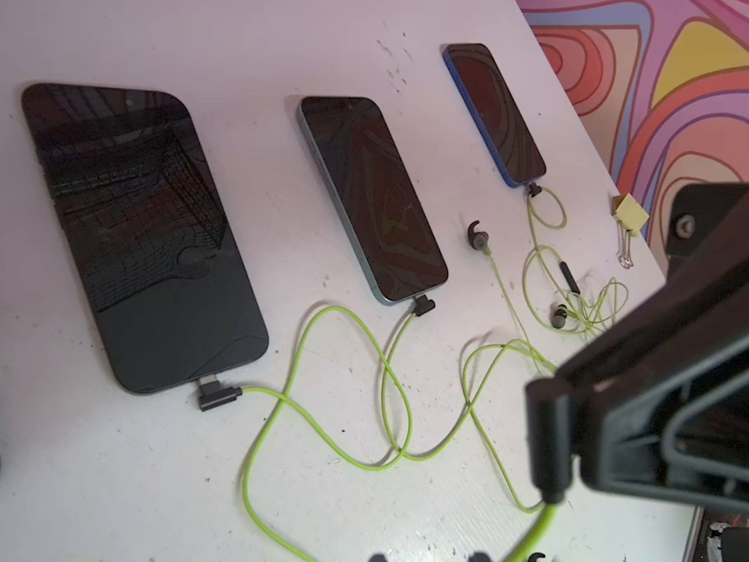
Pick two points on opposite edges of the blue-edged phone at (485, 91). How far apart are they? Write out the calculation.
True size ≈ 15.0 cm
Edge pixels: (461, 43), (529, 181)
Size in the image = √((529 − 461)² + (181 − 43)²) = 154 px
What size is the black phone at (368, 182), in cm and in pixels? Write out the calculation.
True size ≈ 14.8 cm
Edge pixels: (332, 96), (416, 294)
Size in the image = √((416 − 332)² + (294 − 96)²) = 215 px
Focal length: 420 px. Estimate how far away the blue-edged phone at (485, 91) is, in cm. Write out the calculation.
Depth = focal length × true size / size in the image = 420 × 15.0 / 154 = 40.9 cm
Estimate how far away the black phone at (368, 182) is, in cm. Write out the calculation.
Depth = focal length × true size / size in the image = 420 × 14.8 / 215 = 28.9 cm
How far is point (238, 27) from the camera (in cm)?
28.6
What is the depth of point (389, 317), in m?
0.294
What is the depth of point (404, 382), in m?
0.286
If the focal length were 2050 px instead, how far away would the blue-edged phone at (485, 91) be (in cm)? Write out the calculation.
Depth = focal length × true size / size in the image = 2050 × 15.0 / 154 = 199.7 cm
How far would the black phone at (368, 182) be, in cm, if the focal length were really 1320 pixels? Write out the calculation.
Depth = focal length × true size / size in the image = 1320 × 14.8 / 215 = 90.9 cm
